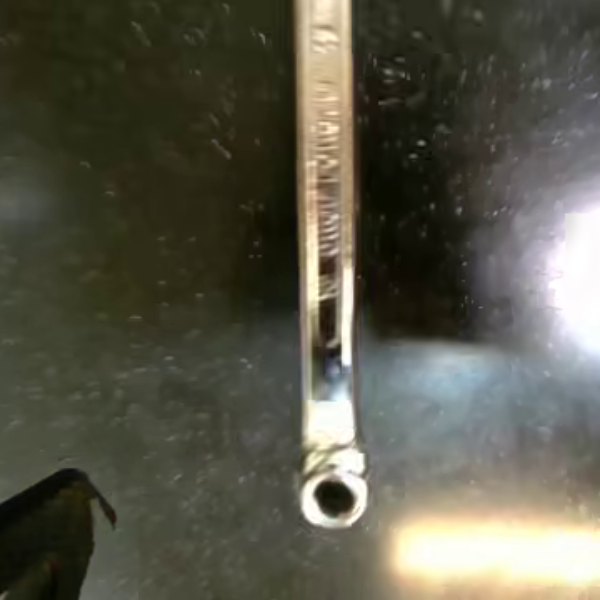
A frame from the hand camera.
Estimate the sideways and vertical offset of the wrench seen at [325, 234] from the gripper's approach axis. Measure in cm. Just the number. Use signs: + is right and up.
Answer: [-0.7, 3.3]
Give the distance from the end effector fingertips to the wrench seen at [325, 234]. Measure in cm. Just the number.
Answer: 5.9
